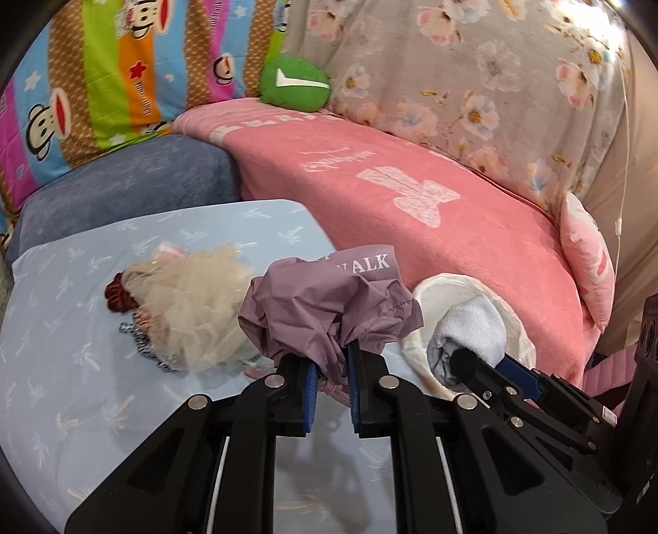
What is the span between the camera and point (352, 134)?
0.83 metres

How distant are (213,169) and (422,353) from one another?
702 mm

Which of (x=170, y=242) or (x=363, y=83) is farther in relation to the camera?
(x=363, y=83)

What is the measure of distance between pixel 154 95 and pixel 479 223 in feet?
3.65

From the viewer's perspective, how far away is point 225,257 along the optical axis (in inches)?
9.79

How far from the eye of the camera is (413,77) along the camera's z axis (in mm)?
771

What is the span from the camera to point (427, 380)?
26.1 centimetres

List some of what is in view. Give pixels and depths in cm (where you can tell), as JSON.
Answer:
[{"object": "dark red scrunchie", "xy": [117, 294], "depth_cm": 22.3}, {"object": "pink pillow", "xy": [588, 255]}, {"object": "sock", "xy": [469, 333], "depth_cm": 13.1}, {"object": "pink-covered sofa", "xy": [411, 197], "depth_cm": 52.3}, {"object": "bin", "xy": [518, 329], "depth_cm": 34.8}, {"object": "blue table", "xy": [61, 370]}]

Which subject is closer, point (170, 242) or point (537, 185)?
point (170, 242)

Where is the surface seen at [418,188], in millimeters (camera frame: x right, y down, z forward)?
(205, -198, 580)

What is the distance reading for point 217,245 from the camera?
35.8cm

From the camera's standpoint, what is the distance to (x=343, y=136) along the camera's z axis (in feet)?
2.56

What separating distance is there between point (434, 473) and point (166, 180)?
73.2cm

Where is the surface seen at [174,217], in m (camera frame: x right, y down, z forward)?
(-0.287, -0.092, 0.383)

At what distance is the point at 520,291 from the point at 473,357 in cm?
37.9

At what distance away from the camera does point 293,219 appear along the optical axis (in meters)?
0.45

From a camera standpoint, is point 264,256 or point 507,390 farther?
point 264,256

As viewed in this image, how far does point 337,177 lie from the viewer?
512 mm
